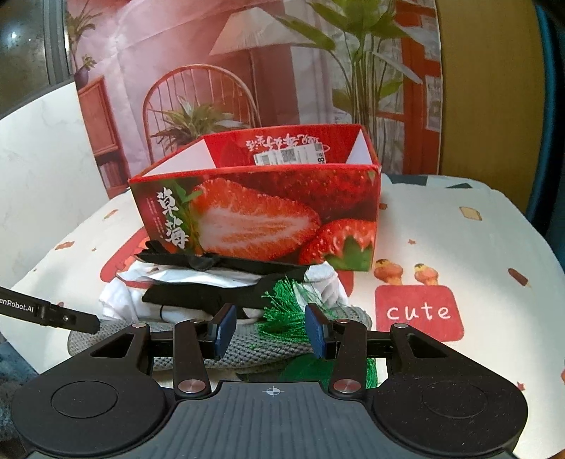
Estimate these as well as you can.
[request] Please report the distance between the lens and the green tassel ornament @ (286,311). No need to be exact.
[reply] about 8 in
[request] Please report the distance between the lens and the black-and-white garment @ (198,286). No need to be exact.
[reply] about 10 in
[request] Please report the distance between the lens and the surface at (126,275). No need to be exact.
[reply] about 11 in
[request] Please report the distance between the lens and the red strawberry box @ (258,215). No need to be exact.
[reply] about 11 in
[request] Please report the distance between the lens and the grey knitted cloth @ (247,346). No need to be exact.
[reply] about 8 in
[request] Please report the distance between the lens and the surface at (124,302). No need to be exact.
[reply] about 10 in
